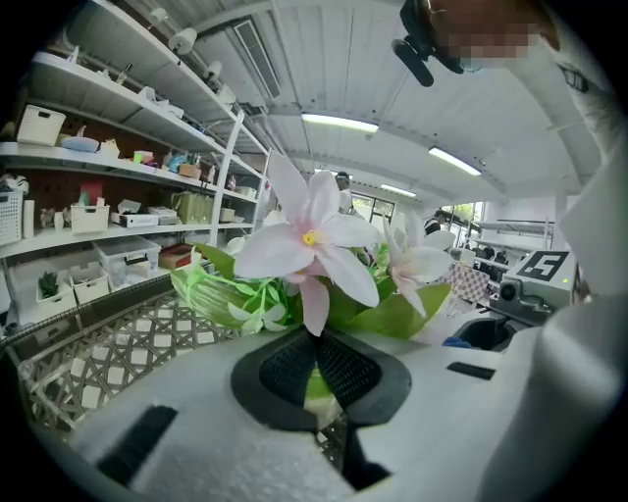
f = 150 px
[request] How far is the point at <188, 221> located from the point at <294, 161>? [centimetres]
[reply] 421
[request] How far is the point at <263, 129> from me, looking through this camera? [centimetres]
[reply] 240
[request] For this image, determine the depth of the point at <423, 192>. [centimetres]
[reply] 401
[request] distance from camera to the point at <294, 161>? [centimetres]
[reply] 438
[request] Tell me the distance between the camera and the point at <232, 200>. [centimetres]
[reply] 243
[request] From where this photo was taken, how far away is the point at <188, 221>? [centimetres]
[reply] 113
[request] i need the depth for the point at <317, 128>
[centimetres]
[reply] 271
